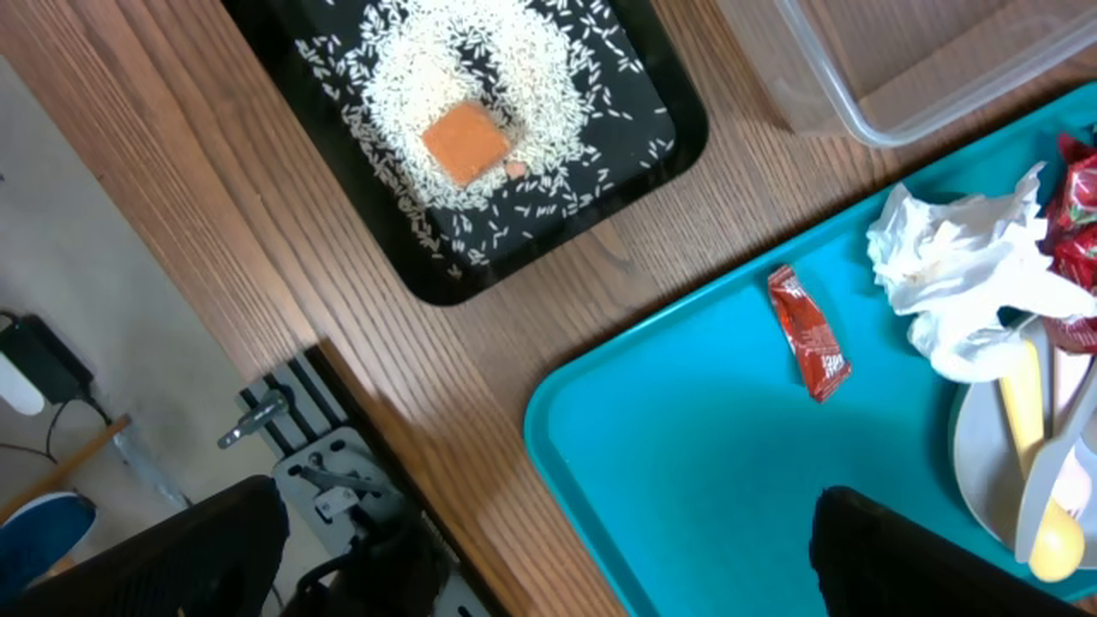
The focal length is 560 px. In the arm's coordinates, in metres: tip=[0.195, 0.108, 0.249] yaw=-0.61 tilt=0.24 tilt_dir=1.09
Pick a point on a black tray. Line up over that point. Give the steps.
Black tray: pixel (443, 276)
Spot straight below the gripper: (563, 275)
Gap right in the image ≈ -0.075 m
Gap up in the image ≈ -0.001 m
Image right, in the arm's axes = (cos(yaw), sin(yaw)) = (cos(-0.61), sin(-0.61)) = (0.820, -0.573)
Image up, in the arm's axes = (-sin(yaw), cos(yaw)) = (0.573, 0.820)
Move = gap right × image right + gap up × image up = -0.075 × (0.820, -0.573) + (-0.001) × (0.573, 0.820) = (-0.062, 0.042) m
New position = tip + move = (0.195, 0.108) + (-0.062, 0.042) = (0.133, 0.150) m
Length of the move = √((-0.062)² + 0.042²) = 0.075 m
Lined up to begin with (within 0.02 m)? 0.075 ≥ 0.02, so no
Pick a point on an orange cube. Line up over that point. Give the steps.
Orange cube: pixel (467, 143)
Spot straight below the gripper: (563, 275)
Gap right in the image ≈ -0.053 m
Gap up in the image ≈ 0.078 m
Image right, in the arm's axes = (cos(yaw), sin(yaw)) = (cos(-0.61), sin(-0.61)) = (0.820, -0.573)
Image up, in the arm's axes = (-sin(yaw), cos(yaw)) = (0.573, 0.820)
Move = gap right × image right + gap up × image up = -0.053 × (0.820, -0.573) + 0.078 × (0.573, 0.820) = (0.001, 0.094) m
New position = tip + move = (0.195, 0.108) + (0.001, 0.094) = (0.196, 0.202) m
Length of the move = √(0.001² + 0.094²) = 0.094 m
Lined up to begin with (within 0.02 m)? 0.094 ≥ 0.02, so no
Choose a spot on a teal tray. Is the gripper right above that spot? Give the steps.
Teal tray: pixel (688, 448)
Spot straight below the gripper: (563, 275)
Gap right in the image ≈ 0.083 m
Gap up in the image ≈ -0.112 m
Image right, in the arm's axes = (cos(yaw), sin(yaw)) = (cos(-0.61), sin(-0.61)) = (0.820, -0.573)
Image up, in the arm's axes = (-sin(yaw), cos(yaw)) = (0.573, 0.820)
Move = gap right × image right + gap up × image up = 0.083 × (0.820, -0.573) + (-0.112) × (0.573, 0.820) = (0.004, -0.139) m
New position = tip + move = (0.195, 0.108) + (0.004, -0.139) = (0.199, -0.031) m
Length of the move = √(0.004² + (-0.139)²) = 0.139 m
Lined up (within 0.02 m)? 0.139 ≥ 0.02, so no
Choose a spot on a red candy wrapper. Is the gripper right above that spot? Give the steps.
Red candy wrapper: pixel (825, 367)
Spot straight below the gripper: (563, 275)
Gap right in the image ≈ 0.158 m
Gap up in the image ≈ -0.050 m
Image right, in the arm's axes = (cos(yaw), sin(yaw)) = (cos(-0.61), sin(-0.61)) = (0.820, -0.573)
Image up, in the arm's axes = (-sin(yaw), cos(yaw)) = (0.573, 0.820)
Move = gap right × image right + gap up × image up = 0.158 × (0.820, -0.573) + (-0.050) × (0.573, 0.820) = (0.101, -0.132) m
New position = tip + move = (0.195, 0.108) + (0.101, -0.132) = (0.296, -0.024) m
Length of the move = √(0.101² + (-0.132)²) = 0.166 m
Lined up (within 0.02 m)? 0.166 ≥ 0.02, so no
